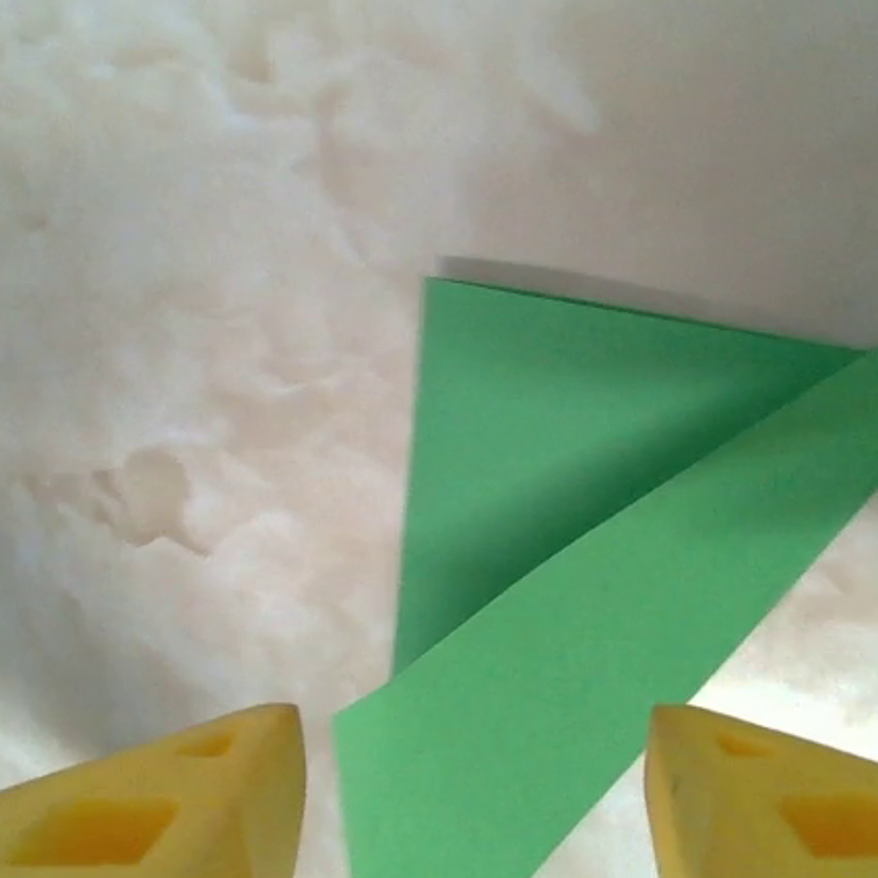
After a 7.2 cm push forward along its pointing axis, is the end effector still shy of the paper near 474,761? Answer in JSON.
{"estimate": false}
